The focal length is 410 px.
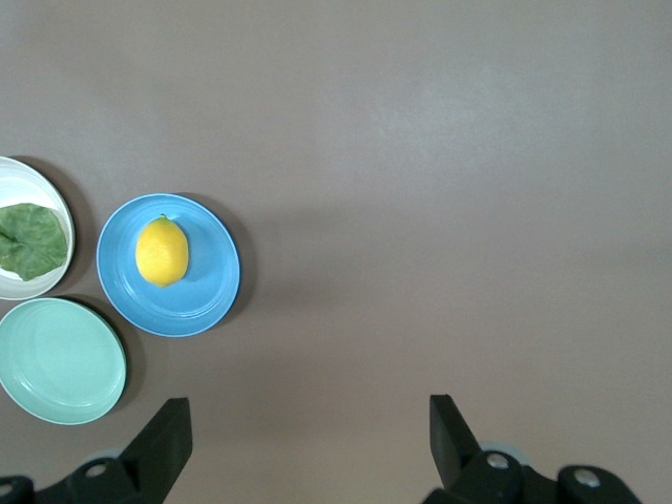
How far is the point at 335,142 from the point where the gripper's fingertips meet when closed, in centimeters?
40.5

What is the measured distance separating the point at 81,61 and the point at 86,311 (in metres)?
0.33

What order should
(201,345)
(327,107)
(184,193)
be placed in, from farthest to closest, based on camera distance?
(201,345)
(184,193)
(327,107)

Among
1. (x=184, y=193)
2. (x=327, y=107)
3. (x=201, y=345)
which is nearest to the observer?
(x=327, y=107)

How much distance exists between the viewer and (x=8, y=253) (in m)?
0.54

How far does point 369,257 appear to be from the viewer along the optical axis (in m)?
0.54

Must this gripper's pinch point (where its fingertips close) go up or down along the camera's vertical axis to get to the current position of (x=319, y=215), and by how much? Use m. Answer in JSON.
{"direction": "up", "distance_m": 0.110}

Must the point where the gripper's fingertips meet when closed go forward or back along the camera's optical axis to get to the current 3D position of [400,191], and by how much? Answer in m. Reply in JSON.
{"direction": "forward", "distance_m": 0.358}

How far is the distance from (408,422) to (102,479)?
54.8cm

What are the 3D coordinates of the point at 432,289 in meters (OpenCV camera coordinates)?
(0.125, 0.048, 0.545)

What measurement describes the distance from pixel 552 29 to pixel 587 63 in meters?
0.06

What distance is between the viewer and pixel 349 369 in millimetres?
577

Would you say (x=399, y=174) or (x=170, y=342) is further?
(x=170, y=342)

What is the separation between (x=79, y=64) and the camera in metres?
0.52

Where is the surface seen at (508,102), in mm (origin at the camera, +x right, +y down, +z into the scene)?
(207, -184, 490)

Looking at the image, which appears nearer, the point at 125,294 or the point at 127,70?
the point at 127,70

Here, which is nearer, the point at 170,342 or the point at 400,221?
the point at 400,221

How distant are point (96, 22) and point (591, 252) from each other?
0.69m

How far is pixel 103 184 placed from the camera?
549mm

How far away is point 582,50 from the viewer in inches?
18.60

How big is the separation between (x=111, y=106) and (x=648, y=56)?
660 millimetres

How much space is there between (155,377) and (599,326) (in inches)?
24.82

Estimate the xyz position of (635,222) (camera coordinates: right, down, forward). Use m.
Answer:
(0.375, -0.040, 0.507)

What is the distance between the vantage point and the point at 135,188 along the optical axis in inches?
21.54

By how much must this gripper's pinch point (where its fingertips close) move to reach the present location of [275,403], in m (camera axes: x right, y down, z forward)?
(-0.082, 0.161, 0.434)

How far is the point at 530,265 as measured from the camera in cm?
52.8

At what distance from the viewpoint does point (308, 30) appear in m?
0.49
